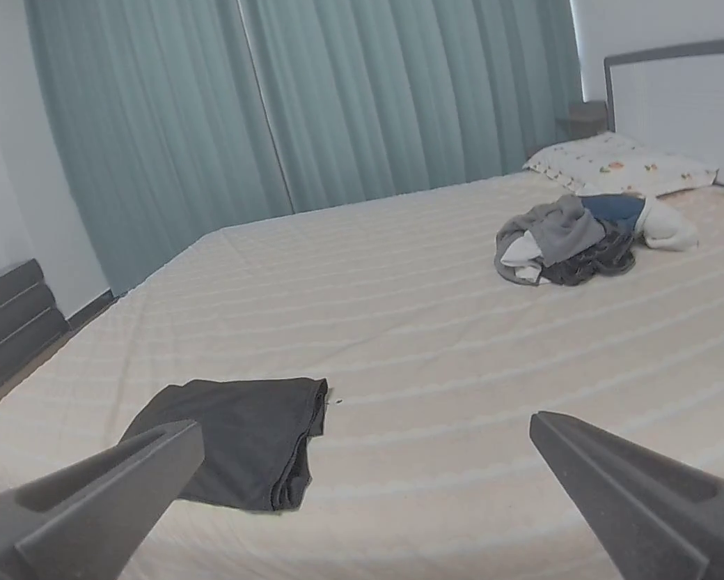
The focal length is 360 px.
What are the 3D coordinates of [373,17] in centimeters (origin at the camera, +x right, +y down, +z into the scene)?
(6.2, -134.3, 149.3)

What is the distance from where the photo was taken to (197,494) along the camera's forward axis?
410 millimetres

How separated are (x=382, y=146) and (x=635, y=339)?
161.1 cm

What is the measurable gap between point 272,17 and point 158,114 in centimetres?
89.1

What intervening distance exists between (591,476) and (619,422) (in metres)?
0.42

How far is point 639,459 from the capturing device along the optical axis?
0.06 metres

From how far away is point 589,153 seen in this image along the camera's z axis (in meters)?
1.12

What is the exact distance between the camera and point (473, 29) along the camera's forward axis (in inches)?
58.22

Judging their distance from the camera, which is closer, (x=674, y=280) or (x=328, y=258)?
(x=674, y=280)

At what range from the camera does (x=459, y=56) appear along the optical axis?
1.55 metres

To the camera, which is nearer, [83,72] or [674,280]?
[674,280]

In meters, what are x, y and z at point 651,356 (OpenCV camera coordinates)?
(0.415, 0.106, 0.437)

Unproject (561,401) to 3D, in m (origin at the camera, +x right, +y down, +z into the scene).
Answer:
(0.256, 0.149, 0.429)

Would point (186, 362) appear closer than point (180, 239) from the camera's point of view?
Yes

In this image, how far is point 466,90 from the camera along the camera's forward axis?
1.64m

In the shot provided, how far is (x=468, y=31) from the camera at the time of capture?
4.874 ft

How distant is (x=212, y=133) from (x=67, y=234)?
133.4 centimetres

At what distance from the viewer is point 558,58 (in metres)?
1.51

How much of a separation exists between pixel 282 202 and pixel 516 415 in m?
1.84

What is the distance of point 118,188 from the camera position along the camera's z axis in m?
2.06

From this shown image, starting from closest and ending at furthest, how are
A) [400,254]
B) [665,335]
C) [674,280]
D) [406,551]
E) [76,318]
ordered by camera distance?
1. [406,551]
2. [665,335]
3. [674,280]
4. [400,254]
5. [76,318]

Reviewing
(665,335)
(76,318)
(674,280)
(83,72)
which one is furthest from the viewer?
(76,318)

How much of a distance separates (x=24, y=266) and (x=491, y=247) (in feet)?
8.50
